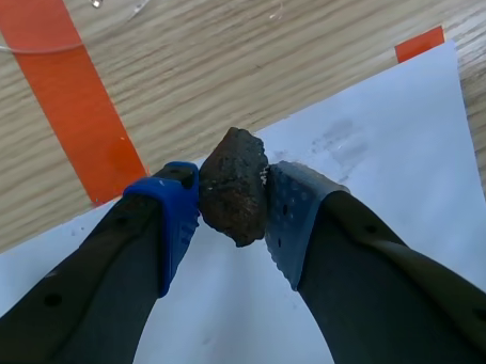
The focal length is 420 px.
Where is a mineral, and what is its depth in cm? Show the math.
Location: (233, 179)
Edges: (231, 238), (235, 127)
Apparent size = sqrt((235 - 231)^2 + (238 - 127)^2) = 111 px
True size: about 3.6 cm
Depth = focal length * true size / apparent size = 420 * 3.6 / 111 = 13.6 cm
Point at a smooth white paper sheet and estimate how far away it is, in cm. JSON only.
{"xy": [373, 136], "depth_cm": 14.9}
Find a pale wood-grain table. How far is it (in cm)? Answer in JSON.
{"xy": [287, 9], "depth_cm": 13.6}
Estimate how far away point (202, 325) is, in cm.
15.2
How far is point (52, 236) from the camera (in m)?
0.136
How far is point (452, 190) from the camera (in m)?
0.160
